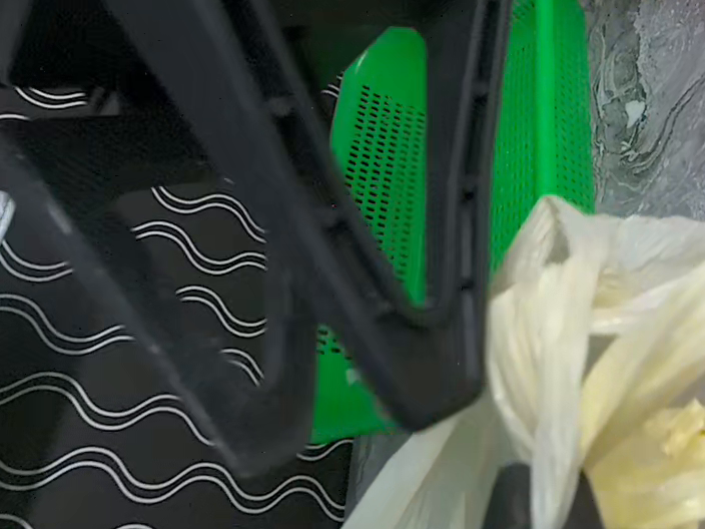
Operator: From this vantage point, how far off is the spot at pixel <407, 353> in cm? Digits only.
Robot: 9.6
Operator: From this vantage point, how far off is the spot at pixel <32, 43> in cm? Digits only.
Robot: 12.6
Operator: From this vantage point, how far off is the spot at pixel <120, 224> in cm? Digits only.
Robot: 14.4
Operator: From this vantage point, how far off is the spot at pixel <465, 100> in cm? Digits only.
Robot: 10.4
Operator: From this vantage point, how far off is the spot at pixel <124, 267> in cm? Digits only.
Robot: 14.2
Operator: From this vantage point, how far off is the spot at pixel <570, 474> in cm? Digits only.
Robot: 8.8
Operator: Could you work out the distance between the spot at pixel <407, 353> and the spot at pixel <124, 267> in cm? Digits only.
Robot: 6.7
